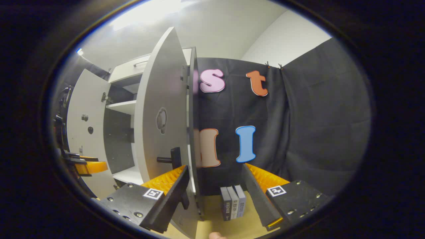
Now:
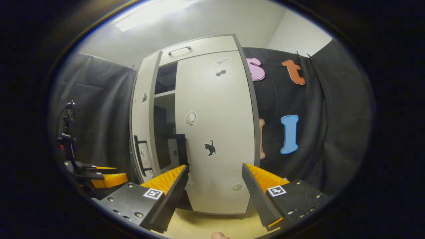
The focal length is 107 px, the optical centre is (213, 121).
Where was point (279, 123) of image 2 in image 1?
[234, 133]
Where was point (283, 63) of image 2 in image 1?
[246, 74]
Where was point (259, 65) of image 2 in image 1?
[221, 76]
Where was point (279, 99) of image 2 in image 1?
[235, 110]
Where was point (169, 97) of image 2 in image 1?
[129, 106]
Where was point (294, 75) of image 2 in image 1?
[256, 87]
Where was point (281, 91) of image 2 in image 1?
[238, 102]
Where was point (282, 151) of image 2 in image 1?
[238, 160]
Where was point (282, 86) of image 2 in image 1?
[240, 97]
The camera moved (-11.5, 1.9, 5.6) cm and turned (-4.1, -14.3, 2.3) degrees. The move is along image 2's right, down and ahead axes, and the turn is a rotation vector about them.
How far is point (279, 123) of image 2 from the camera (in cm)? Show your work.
Match in image 1: (234, 133)
Lens distortion: too large to triangulate
Depth by eye ≈ 61.0 cm
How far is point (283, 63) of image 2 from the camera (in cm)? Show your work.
Match in image 1: (246, 74)
Lens distortion: too large to triangulate
Depth by eye ≈ 60.8 cm
